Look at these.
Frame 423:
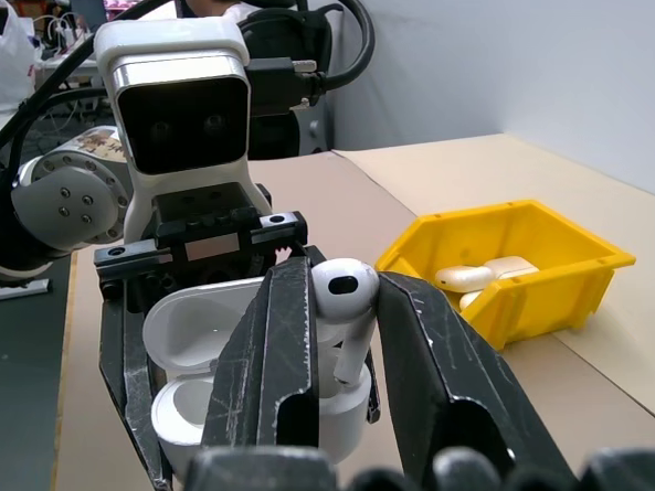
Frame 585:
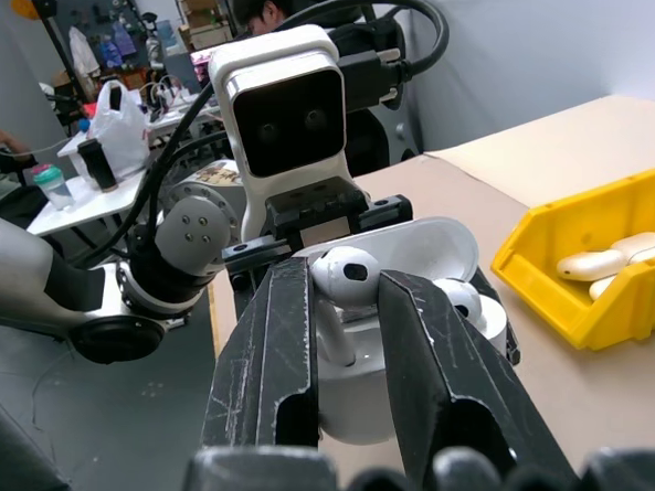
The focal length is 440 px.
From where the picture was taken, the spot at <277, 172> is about 17.7 cm away.
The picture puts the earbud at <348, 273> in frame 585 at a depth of 9.8 cm.
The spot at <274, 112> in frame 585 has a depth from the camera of 15.7 cm.
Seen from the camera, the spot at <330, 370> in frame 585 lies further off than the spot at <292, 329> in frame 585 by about 4.3 cm.
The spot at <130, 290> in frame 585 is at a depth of 30.3 cm.
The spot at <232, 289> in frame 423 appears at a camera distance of 13.0 cm.
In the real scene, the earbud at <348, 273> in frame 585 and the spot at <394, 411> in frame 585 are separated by 3.0 cm, point to point.
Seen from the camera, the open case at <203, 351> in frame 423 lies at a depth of 12.3 cm.
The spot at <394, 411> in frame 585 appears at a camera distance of 8.3 cm.
